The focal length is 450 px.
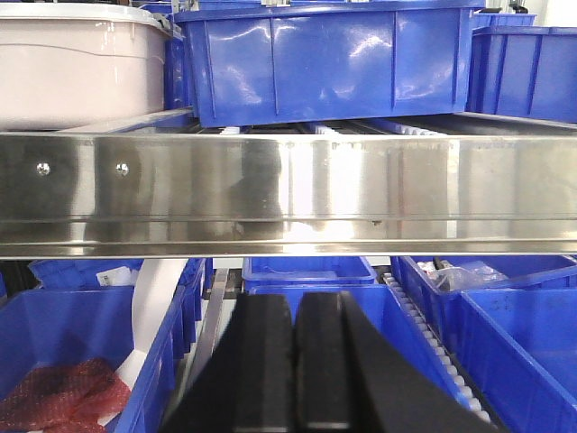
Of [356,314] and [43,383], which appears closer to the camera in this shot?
[356,314]

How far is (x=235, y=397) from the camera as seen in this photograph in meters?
0.07

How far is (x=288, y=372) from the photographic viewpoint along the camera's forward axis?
8.3 cm

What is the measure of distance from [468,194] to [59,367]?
890mm

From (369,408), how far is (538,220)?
345 millimetres

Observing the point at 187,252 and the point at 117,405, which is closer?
the point at 187,252

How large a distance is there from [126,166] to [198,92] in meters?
0.38

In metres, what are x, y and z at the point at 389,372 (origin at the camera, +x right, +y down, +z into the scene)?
(0.017, 0.031, 0.080)

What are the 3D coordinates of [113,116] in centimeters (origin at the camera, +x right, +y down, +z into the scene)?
(-22.6, -10.4, 57.1)

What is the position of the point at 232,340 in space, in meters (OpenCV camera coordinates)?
(-0.012, 0.029, 0.093)

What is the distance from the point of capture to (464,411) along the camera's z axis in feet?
0.22

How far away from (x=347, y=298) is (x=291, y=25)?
61.4cm

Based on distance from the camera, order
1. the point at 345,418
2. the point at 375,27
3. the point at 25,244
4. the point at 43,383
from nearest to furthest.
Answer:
the point at 345,418 < the point at 25,244 < the point at 375,27 < the point at 43,383

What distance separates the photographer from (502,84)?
0.81 metres

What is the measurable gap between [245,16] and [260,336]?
630mm

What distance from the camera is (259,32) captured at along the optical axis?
25.97 inches

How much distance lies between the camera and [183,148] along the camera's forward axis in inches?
13.02

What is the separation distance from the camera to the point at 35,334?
35.86 inches

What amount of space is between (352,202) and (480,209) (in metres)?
0.10

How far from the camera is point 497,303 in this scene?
0.92 metres

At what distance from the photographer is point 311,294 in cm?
11.6

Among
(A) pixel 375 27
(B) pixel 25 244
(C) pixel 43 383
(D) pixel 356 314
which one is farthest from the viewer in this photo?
(C) pixel 43 383

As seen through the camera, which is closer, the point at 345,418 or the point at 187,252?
the point at 345,418
